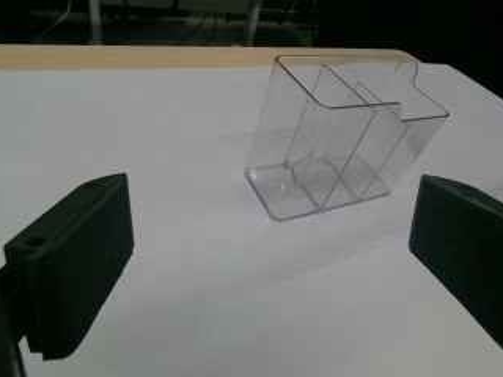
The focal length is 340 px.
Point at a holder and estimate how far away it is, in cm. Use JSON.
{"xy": [351, 121], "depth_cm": 20.1}
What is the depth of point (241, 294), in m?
0.21
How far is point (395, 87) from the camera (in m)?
0.28
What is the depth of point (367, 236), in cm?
26.6
